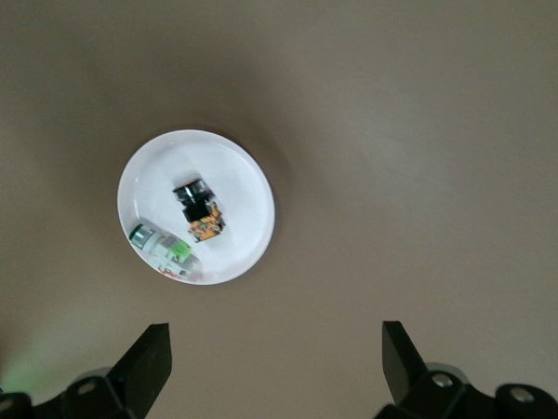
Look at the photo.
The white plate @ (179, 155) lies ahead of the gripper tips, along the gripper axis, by 0.257 metres.
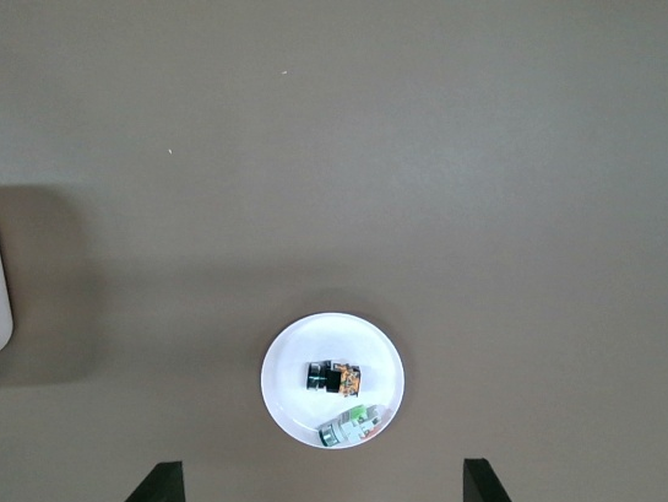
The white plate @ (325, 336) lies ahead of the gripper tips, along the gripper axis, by 0.446 metres.
